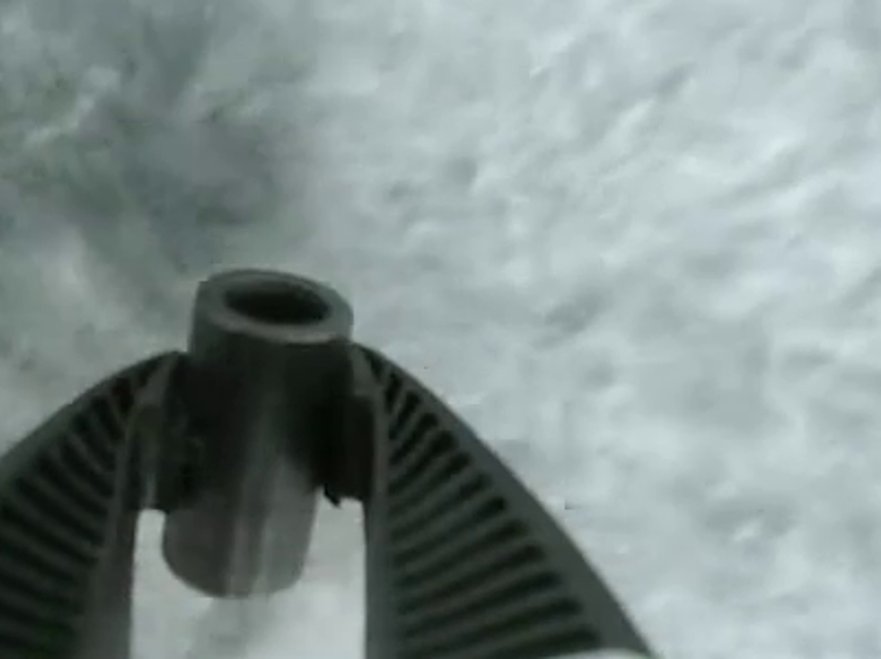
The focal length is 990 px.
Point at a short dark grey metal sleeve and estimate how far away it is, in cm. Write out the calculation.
Location: (262, 378)
Edges: (214, 593), (284, 276)
Size in the image = √((284 - 214)² + (593 - 276)²) = 325 px
Actual size ≈ 4.0 cm
Depth = focal length × actual size / size in the image = 990 × 4.0 / 325 = 12.2 cm
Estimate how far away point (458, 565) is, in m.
0.089
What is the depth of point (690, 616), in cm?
15.8
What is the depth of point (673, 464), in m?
0.158
